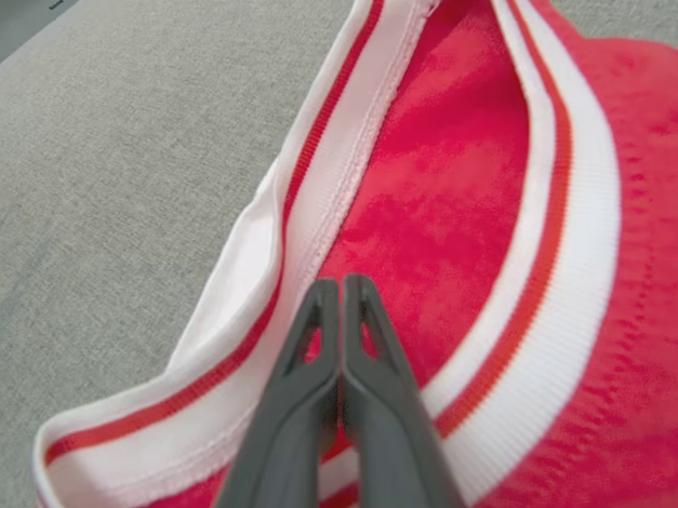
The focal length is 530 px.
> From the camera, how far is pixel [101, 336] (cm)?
17.3 centimetres.
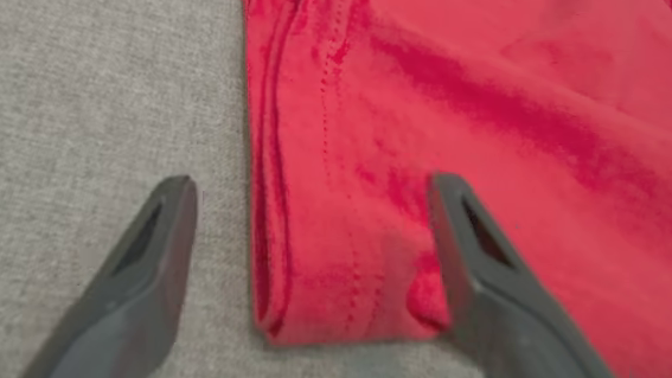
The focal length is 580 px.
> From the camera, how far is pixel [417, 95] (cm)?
16.0 centimetres.
